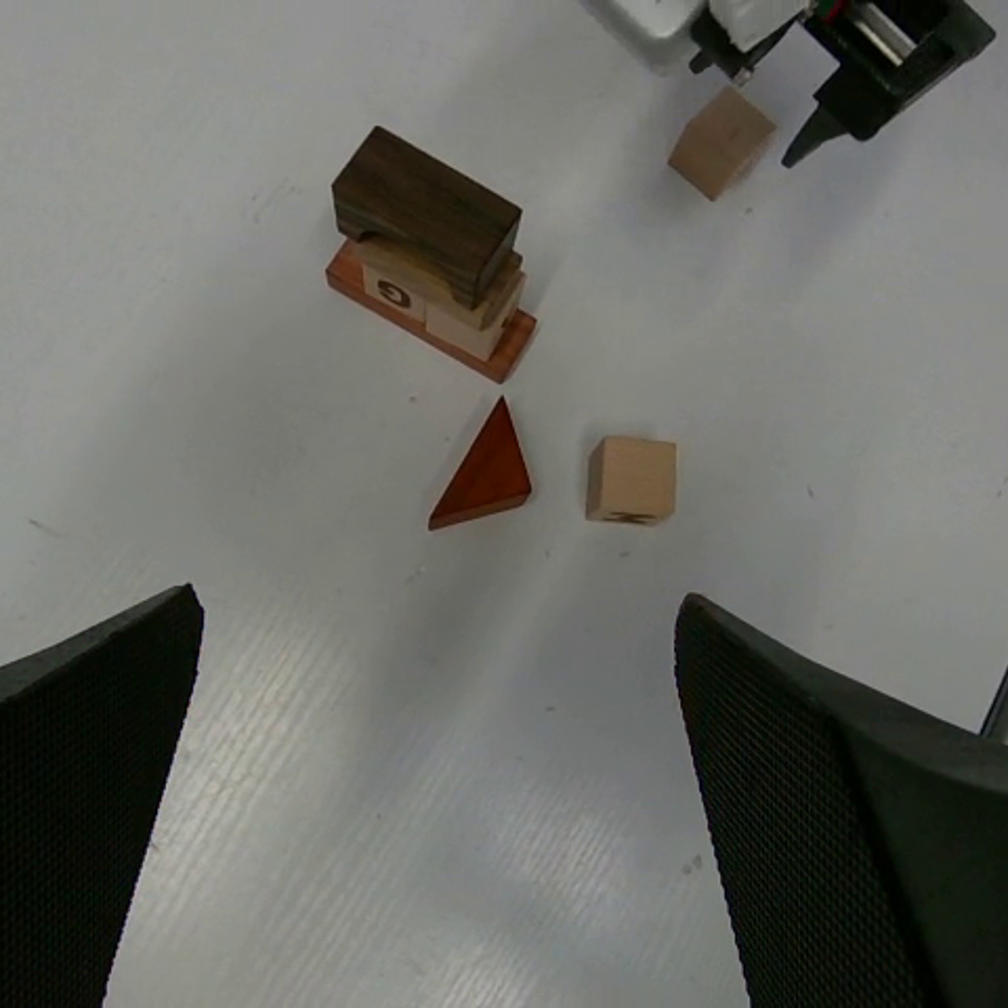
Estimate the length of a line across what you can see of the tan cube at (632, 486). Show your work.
True size ≈ 3.3 cm
Edge pixels: (630, 521), (635, 439)
Apparent size = √((635 − 630)² + (521 − 439)²) = 82 px
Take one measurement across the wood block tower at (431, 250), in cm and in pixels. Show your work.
True size ≈ 8.0 cm
Edge pixels: (334, 194), (517, 301)
Apparent size = √((517 − 334)² + (301 − 194)²) = 212 px
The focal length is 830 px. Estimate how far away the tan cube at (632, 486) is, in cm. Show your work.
Depth = focal length × true size ÷ apparent size = 830 × 3.3 ÷ 82 = 33.4 cm
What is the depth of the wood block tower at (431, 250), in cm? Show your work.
Depth = focal length × true size ÷ apparent size = 830 × 8.0 ÷ 212 = 31.3 cm
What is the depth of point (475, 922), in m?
0.317
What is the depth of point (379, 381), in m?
0.356
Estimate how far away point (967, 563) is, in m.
0.359
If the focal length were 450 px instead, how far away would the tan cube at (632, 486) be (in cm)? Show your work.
Depth = focal length × true size ÷ apparent size = 450 × 3.3 ÷ 82 = 18.1 cm
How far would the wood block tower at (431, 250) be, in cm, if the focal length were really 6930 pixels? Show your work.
Depth = focal length × true size ÷ apparent size = 6930 × 8.0 ÷ 212 = 261.5 cm
